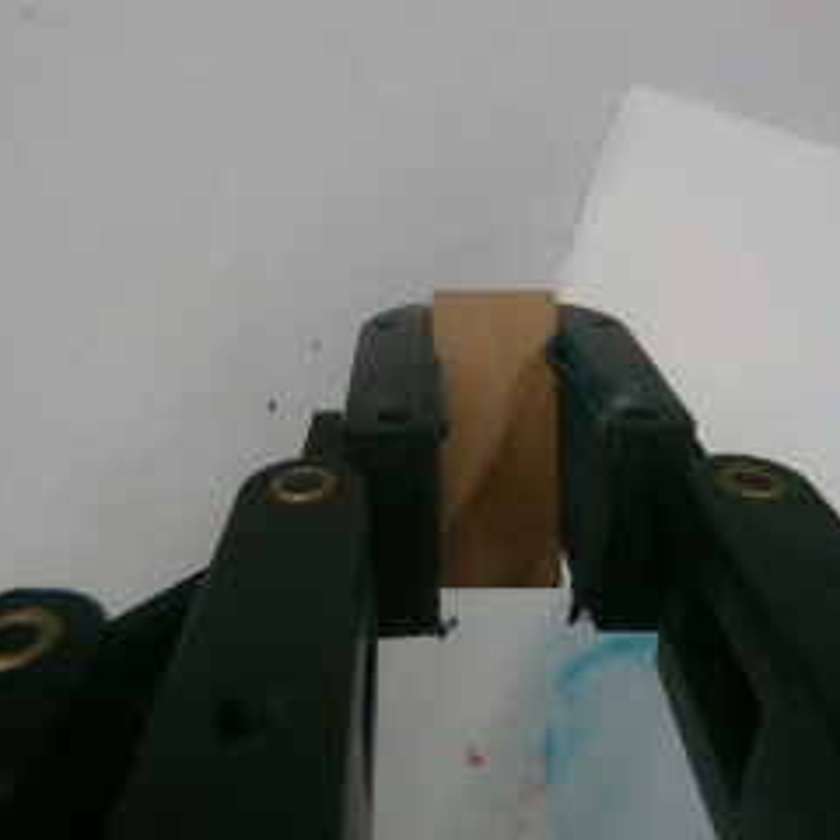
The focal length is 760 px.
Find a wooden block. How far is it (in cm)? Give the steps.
Position in the image: (491, 323)
Edge pixels: (494, 291), (499, 585)
Apparent span = sqrt((499 - 494)^2 + (585 - 291)^2) = 294 px
Physical span ≈ 4.0 cm
Distance = focal length * physical span / apparent span = 760 * 4.0 / 294 = 10.3 cm
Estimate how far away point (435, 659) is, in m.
0.16
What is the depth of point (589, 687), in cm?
15.8
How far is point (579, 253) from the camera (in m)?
0.18
